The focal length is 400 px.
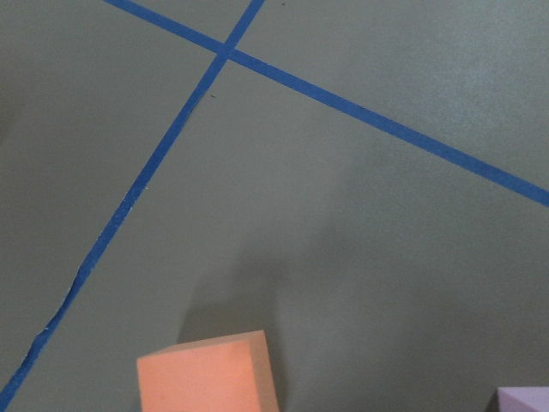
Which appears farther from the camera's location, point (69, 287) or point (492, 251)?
point (69, 287)

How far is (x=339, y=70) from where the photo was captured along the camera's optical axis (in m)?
0.300

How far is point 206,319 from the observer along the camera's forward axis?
0.274 meters

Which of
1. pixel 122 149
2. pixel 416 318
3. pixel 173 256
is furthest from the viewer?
pixel 122 149

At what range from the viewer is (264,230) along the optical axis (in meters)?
0.282

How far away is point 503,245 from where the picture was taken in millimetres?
260

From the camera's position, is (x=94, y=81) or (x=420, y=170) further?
(x=94, y=81)

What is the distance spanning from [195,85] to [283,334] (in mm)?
201

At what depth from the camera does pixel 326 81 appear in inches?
11.82

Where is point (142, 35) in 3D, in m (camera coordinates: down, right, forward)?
(-0.142, -0.111, 0.332)

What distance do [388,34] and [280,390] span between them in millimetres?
268

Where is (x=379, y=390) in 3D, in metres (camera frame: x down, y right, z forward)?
(0.118, 0.067, 0.251)

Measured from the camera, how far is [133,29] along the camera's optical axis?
334 millimetres

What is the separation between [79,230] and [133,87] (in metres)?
0.122

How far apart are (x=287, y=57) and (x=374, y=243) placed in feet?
0.516

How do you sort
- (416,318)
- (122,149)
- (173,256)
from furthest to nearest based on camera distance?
(122,149), (173,256), (416,318)

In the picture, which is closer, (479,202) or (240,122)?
(479,202)

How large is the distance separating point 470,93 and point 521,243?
11.0cm

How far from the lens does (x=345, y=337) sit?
0.260 metres

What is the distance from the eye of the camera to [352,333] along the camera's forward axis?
0.260m

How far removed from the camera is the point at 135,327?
0.278 m

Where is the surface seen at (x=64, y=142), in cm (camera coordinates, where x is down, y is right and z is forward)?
(-5.0, -17.0, 32.0)

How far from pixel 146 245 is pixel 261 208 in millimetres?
89
